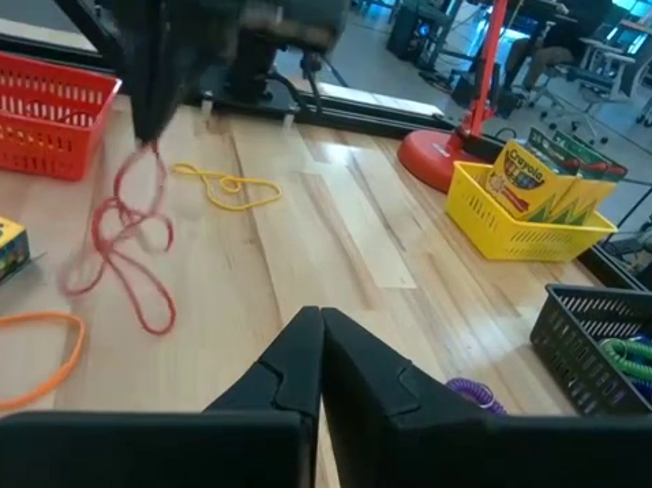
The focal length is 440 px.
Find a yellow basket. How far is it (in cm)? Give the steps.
Position in the image: (508, 239)
Opposite edges: (449, 195), (580, 252)
Span in pixels = √((580 - 449)² + (252 - 195)²) = 143 px
Physical span ≈ 15.1 cm
Distance from the camera = focal length × physical span / span in pixels = 440 × 15.1 / 143 = 46.5 cm
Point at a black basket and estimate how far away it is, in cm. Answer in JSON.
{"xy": [589, 314], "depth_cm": 37.1}
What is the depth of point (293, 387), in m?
0.066
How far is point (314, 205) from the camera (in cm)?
44.8
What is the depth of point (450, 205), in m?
0.495
